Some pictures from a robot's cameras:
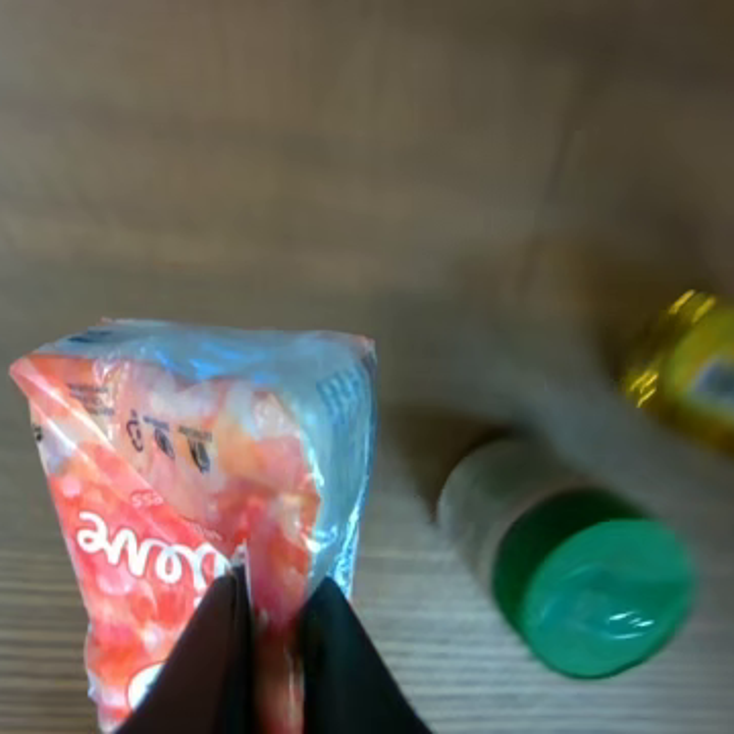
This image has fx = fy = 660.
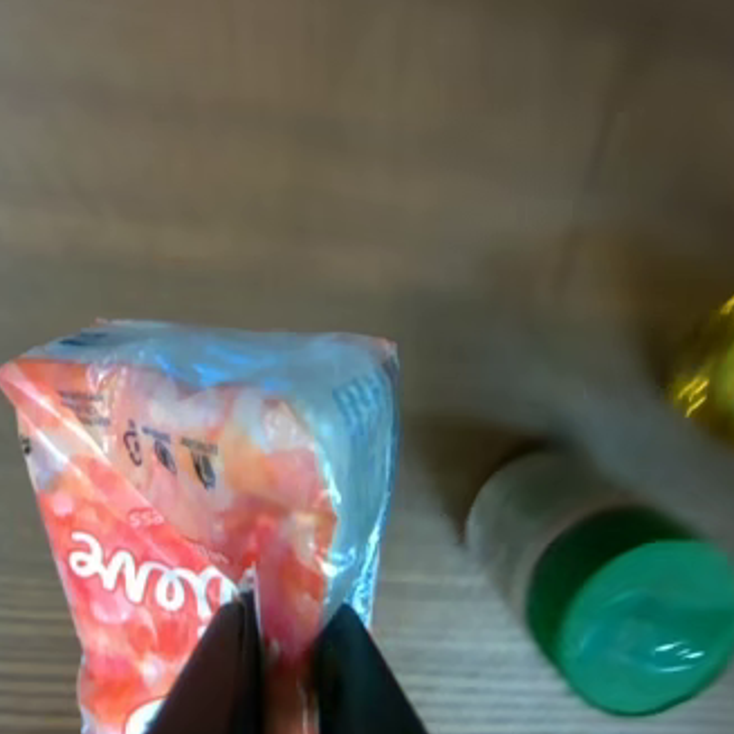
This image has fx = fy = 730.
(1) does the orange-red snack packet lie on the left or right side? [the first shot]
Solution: left
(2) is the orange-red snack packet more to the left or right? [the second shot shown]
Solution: left
